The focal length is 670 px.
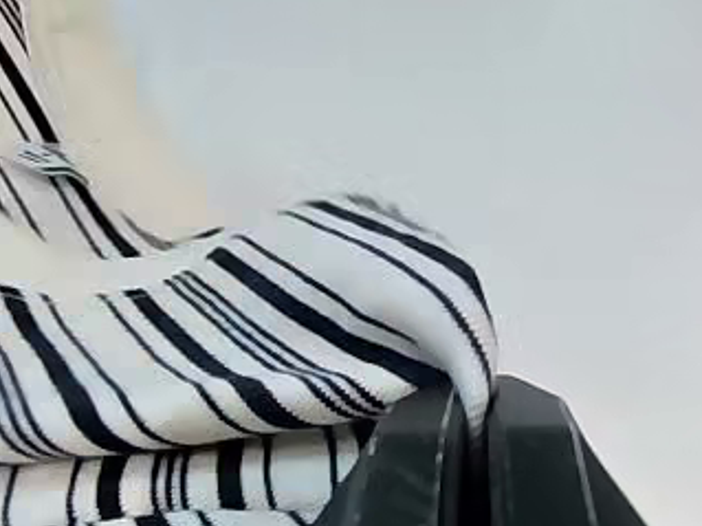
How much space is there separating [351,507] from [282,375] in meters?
0.05

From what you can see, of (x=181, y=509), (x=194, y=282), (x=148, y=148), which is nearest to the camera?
(x=181, y=509)

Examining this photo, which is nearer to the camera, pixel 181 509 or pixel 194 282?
pixel 181 509

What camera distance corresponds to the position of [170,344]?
0.13 metres

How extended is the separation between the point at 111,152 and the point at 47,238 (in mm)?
41

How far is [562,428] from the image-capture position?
71mm

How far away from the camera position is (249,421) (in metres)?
0.11

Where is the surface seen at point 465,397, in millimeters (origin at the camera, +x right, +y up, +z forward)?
(14, -17, 83)

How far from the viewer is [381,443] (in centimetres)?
7.2

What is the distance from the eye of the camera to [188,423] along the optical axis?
0.12 meters

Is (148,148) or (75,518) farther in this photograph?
(148,148)

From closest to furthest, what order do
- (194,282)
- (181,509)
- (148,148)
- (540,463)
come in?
(540,463) < (181,509) < (194,282) < (148,148)

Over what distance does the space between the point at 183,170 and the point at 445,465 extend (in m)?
0.19

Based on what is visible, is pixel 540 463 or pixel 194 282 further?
pixel 194 282

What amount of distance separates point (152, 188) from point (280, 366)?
0.13 m

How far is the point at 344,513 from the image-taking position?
65 mm

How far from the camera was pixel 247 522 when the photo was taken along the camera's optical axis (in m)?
0.11

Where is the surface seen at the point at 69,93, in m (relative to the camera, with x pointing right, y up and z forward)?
(-0.086, 0.052, 0.243)

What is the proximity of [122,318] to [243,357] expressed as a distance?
1.53 inches

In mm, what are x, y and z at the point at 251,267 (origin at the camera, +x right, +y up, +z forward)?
(-19, -1, 136)

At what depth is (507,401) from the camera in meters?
0.08

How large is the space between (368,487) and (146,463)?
0.07m

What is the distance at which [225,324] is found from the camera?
127mm
